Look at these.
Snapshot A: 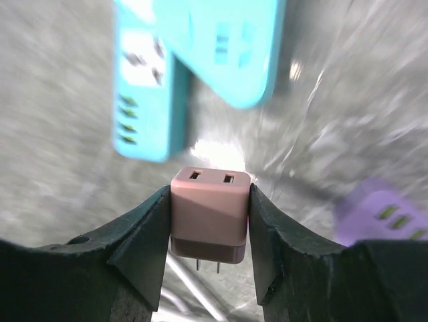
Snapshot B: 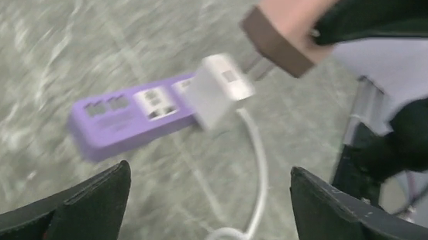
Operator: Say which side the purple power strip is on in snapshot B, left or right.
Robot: Left
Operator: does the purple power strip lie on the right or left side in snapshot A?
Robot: Right
